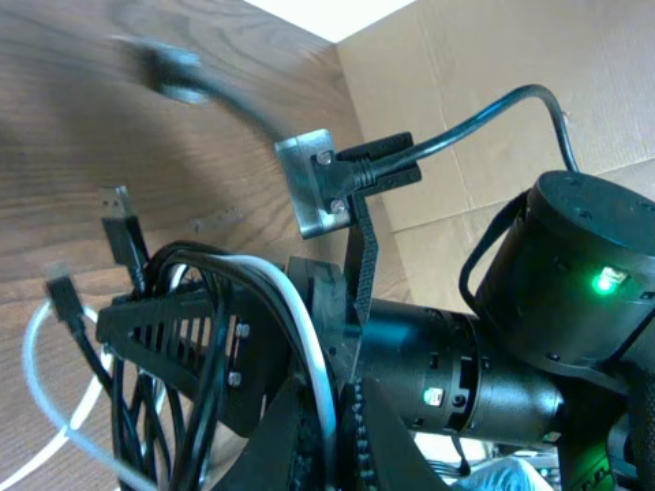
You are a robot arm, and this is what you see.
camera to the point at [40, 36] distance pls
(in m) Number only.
0.360

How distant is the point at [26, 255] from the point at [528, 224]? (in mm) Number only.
324

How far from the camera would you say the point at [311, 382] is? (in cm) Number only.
8.7

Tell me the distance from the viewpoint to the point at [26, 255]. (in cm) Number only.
31.3

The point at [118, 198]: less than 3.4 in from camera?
No

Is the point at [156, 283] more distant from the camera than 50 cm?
No

